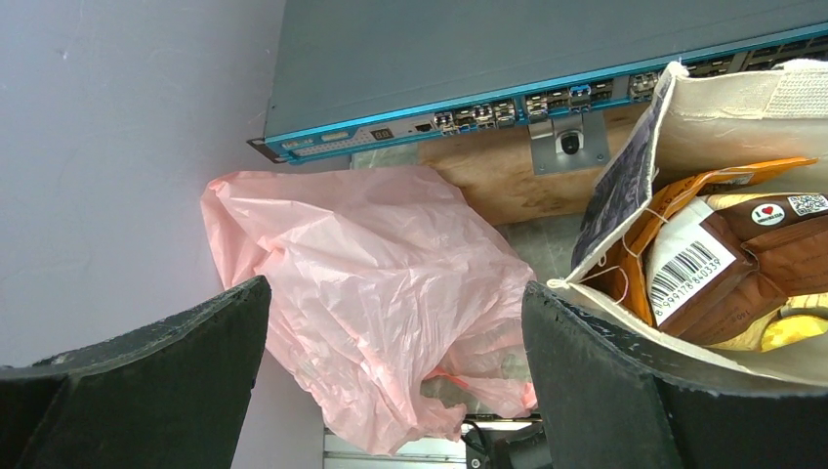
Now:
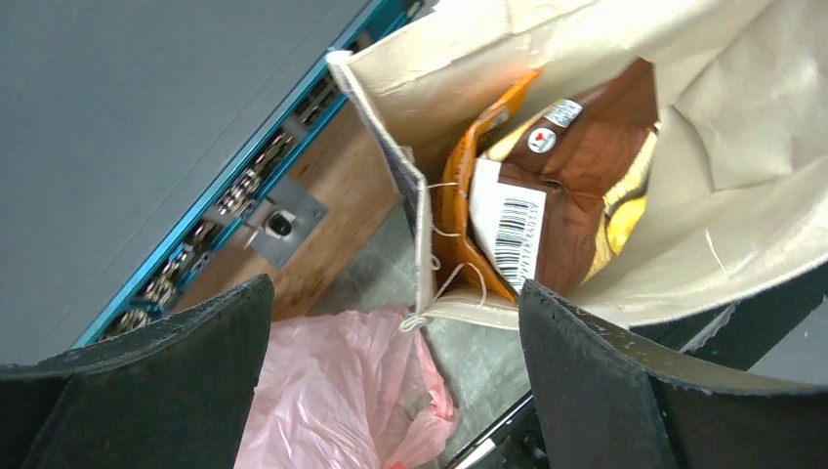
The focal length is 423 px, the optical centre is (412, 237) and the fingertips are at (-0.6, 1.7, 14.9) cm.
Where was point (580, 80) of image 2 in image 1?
out of view
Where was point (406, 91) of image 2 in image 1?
[700, 124]
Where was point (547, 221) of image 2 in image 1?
[719, 279]
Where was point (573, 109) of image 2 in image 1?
[820, 206]
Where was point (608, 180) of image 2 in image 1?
[806, 285]
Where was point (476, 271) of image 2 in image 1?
[625, 278]
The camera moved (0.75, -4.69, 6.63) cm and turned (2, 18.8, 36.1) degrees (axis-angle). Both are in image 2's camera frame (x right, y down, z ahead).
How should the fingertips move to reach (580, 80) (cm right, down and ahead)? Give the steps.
In image 1: out of view, so can't triangulate
Estimated depth ~ 27.3 cm
Right of the camera = (x - centre x) * depth / focal length = (580 - 412) * 27.3 / 423 = 10.8 cm
Down from the camera = (y - centre y) * depth / focal length = (80 - 237) * 27.3 / 423 = -10.1 cm
From the fingertips = (right, down, depth) - fingertips = (10.8, -10.1, 27.3) - (-0.6, 1.7, 14.9) = (11.4, -11.8, 12.4) cm
If I closed now, would that point be between the fingertips? no
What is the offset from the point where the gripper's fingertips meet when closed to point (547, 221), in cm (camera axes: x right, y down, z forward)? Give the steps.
In image 1: (719, 279)
Lens distortion: small
Without the rotation = (719, 279) rotated by (-2, -18.8, -36.1) degrees = (526, 164)
Disparity in y = 164 - 221 = -57 px
Pixels from centre = 164 - 237 = -73 px
Depth = (focal length * move down - pixels from centre * move ahead) / disparity = (423 * (-4.69) - (-73) * 6.63) / (-57) = (-1983.87 - (-483.99)) / (-57) = -1499.88 / (-57) = 26.3 cm
Right of the camera = (x - centre x) * depth / focal length = (547 - 412) * 26.3 / 423 = 8.4 cm
Down from the camera = (y - centre y) * depth / focal length = (221 - 237) * 26.3 / 423 = -1.0 cm
From the fingertips = (right, down, depth) - fingertips = (8.4, -1.0, 26.3) - (-0.6, 1.7, 14.9) = (9.0, -2.7, 11.4) cm
If I closed now, would that point be between the fingertips? no
